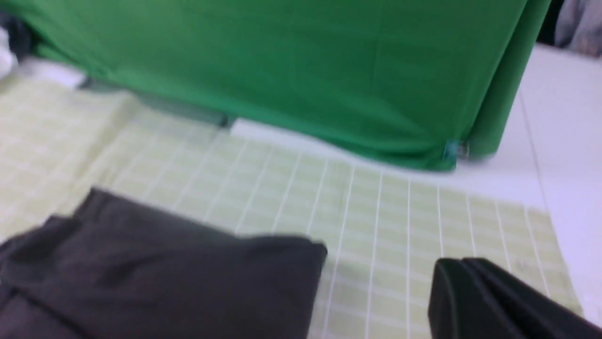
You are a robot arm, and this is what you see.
What is the distance between the camera and the surface at <135, 28>, in centimeters?
78.0 cm.
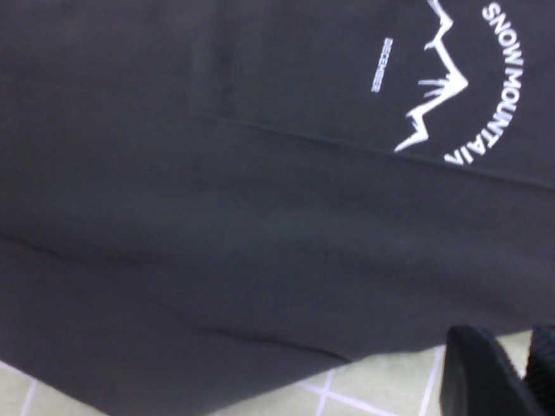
What is the distance between the camera and the surface at <167, 348>, in centimeters?
30.5 cm.
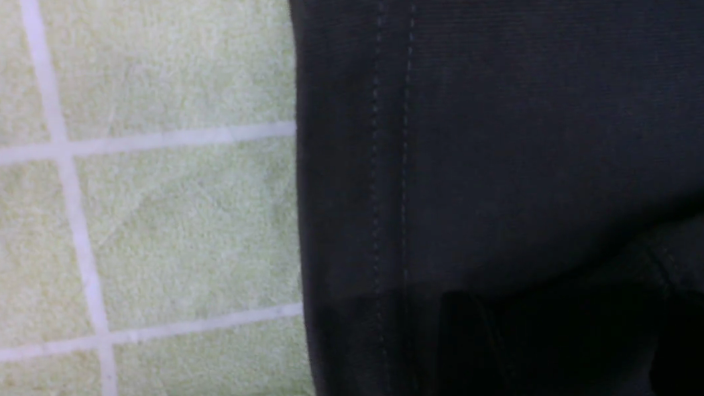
What is the distance between the camera and the surface at <419, 333>, in centimeters?
12.9 cm.
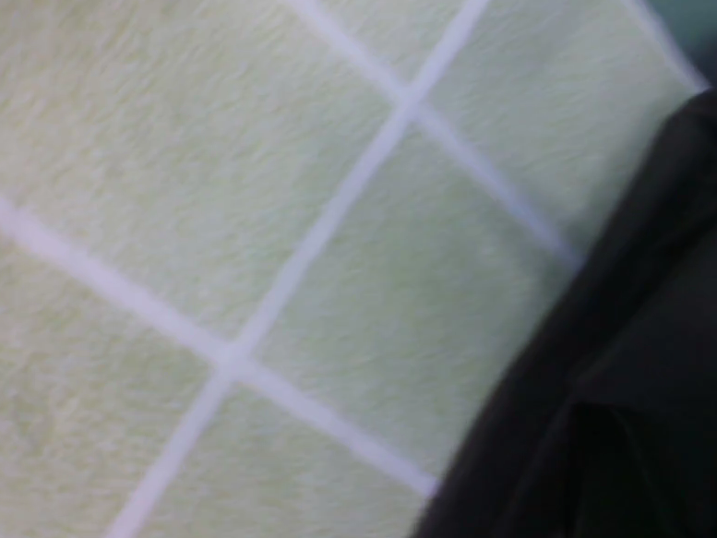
What is the distance between the camera and the surface at <148, 376>, in centimeters?
9.0 cm.
